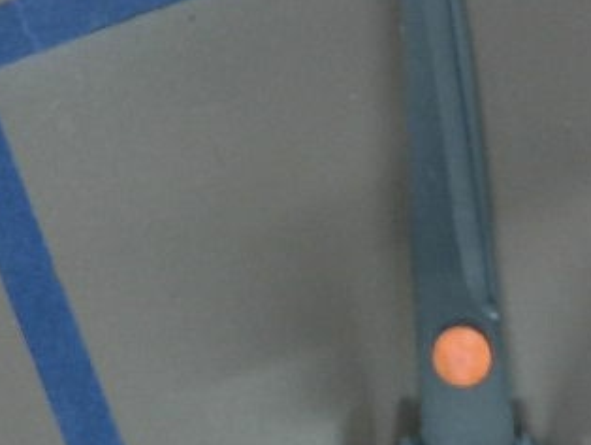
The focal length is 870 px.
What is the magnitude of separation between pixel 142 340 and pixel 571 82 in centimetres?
8.8

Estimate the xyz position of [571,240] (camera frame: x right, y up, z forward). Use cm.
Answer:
(4.8, -0.3, 14.8)

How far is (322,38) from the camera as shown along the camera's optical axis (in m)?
0.149

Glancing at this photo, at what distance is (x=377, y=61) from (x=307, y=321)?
0.047 meters

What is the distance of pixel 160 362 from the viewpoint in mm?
161

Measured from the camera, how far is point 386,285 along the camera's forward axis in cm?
15.3

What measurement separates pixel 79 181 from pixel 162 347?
0.033 meters

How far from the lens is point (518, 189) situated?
148mm

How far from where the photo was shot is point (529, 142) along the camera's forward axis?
0.146 metres

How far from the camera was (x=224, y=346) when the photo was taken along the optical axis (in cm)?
15.9

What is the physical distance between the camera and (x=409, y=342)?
0.154 m

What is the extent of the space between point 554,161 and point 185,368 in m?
0.075

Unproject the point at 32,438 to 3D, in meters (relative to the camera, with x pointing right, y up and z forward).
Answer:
(-0.047, -0.039, 0.166)

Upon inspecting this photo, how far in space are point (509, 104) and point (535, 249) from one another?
0.026m

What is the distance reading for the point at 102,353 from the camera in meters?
0.162

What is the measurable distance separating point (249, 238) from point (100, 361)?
0.116ft

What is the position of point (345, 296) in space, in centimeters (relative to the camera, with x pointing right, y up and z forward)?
(0.9, -1.3, 15.5)

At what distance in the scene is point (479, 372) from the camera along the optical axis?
14.7 centimetres
